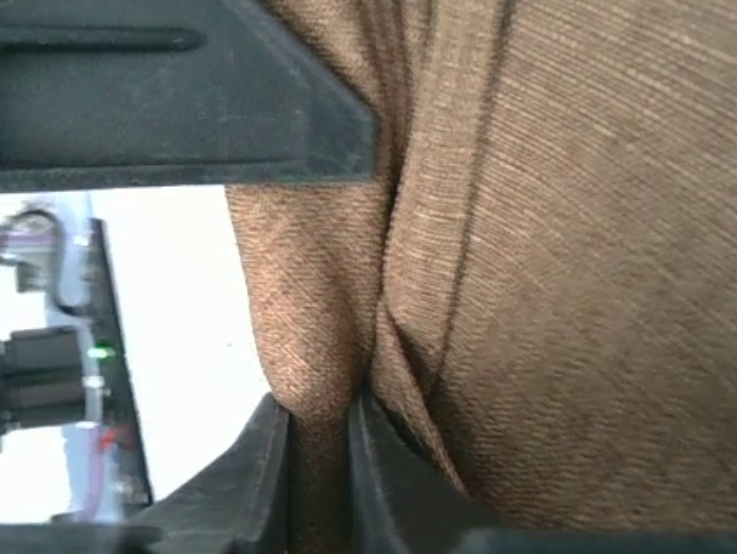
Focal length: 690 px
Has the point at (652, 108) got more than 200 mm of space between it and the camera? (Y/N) N.
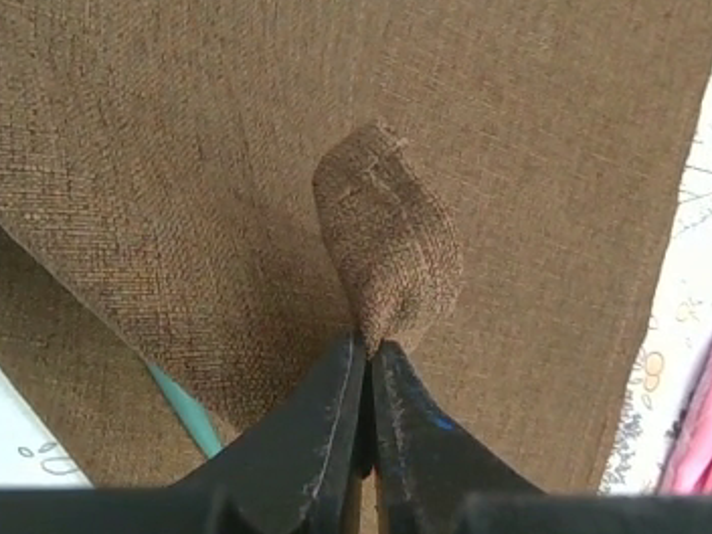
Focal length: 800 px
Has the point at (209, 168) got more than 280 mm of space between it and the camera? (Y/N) N.
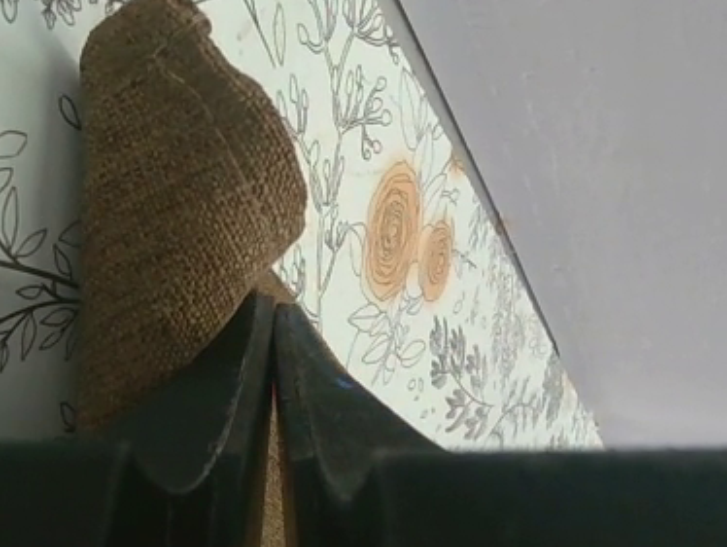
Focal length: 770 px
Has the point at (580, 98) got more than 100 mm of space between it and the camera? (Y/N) Y.
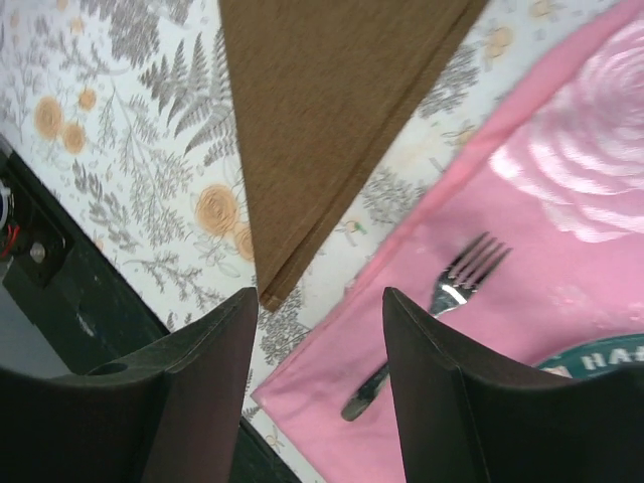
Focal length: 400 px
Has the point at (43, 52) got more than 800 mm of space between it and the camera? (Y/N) N.
